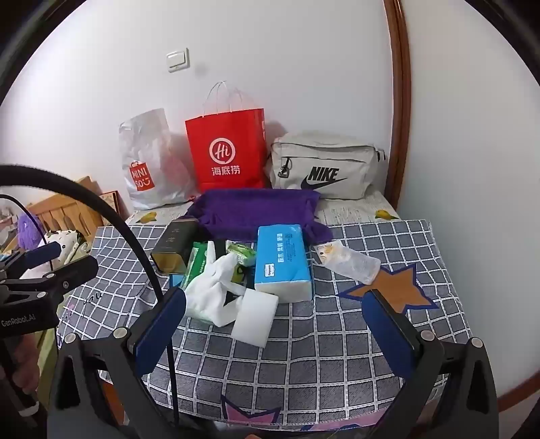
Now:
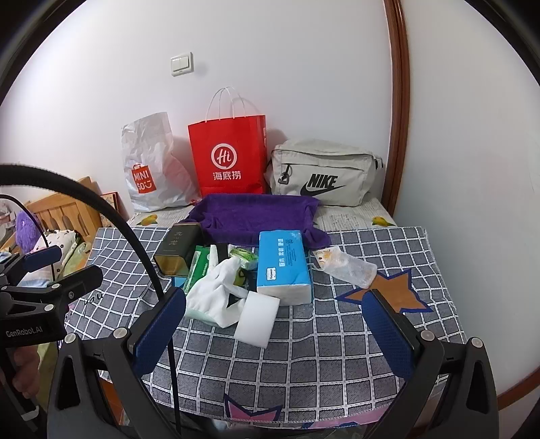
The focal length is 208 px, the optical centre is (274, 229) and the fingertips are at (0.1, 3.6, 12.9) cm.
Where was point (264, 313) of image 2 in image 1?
[262, 311]
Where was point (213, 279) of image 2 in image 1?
[210, 276]
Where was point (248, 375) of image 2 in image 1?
[246, 375]
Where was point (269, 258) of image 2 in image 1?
[267, 253]
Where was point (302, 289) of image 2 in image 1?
[301, 286]
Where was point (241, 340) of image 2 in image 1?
[239, 339]
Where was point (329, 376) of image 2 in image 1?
[329, 377]
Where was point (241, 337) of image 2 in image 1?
[239, 336]
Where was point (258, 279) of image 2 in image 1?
[256, 275]
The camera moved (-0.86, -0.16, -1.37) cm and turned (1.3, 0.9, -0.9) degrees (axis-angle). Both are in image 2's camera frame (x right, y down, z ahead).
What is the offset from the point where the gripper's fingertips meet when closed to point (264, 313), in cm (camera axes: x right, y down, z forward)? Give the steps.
Match in image 1: (262, 311)
Lens distortion: small
With the camera's turn undone = (262, 311) rotated by (-1.3, -0.9, 0.9) degrees = (257, 316)
Shift in x = 257 - 264 = -7 px, too small to triangulate
Estimated depth ≈ 29.1 cm
Right of the camera ≈ -1.4 cm
Down from the camera ≈ 12.4 cm
From the fingertips = (right, down, depth) - fingertips = (-1.4, 12.4, 29.1) - (0.1, 3.6, 12.9) = (-1.5, 8.8, 16.2) cm
Between the fingers? no
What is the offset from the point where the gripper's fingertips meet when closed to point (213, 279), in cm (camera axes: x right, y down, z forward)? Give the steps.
Match in image 1: (210, 276)
Lens distortion: small
With the camera's turn undone = (210, 276) rotated by (-1.3, -0.9, 0.9) degrees = (205, 280)
Shift in x = 205 - 213 = -8 px, too small to triangulate
Estimated depth ≈ 33.5 cm
Right of the camera ≈ -10.4 cm
Down from the camera ≈ 8.4 cm
From the fingertips = (right, down, depth) - fingertips = (-10.4, 8.4, 33.5) - (0.1, 3.6, 12.9) = (-10.5, 4.8, 20.6) cm
Between the fingers? no
